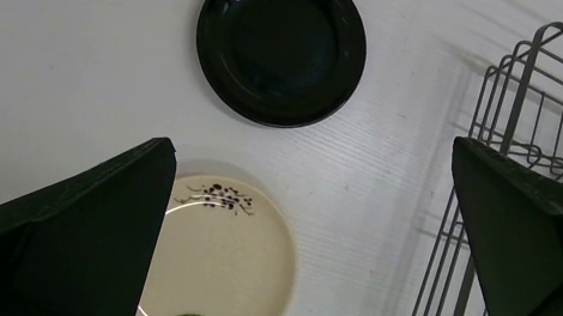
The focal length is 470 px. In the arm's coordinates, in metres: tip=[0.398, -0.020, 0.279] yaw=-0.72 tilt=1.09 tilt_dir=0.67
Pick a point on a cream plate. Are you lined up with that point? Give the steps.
Cream plate: pixel (217, 296)
Where the gripper would land if lowered straight down: (220, 165)
Gap right in the image ~ 0.000 m
Gap up in the image ~ -0.105 m
Image right, in the arm's axes = (cos(yaw), sin(yaw)) = (cos(-0.72), sin(-0.72)) = (0.752, -0.659)
Image up, in the arm's axes = (-sin(yaw), cos(yaw)) = (0.659, 0.752)
Move = gap right * image right + gap up * image up = 0.000 * (0.752, -0.659) + (-0.105) * (0.659, 0.752) = (-0.069, -0.079) m
New position = tip + move = (0.398, -0.020) + (-0.069, -0.079) = (0.329, -0.099) m
Length of the move = sqrt((-0.069)**2 + (-0.079)**2) = 0.105 m
Lined up (within 0.02 m)? 0.105 >= 0.02, so no
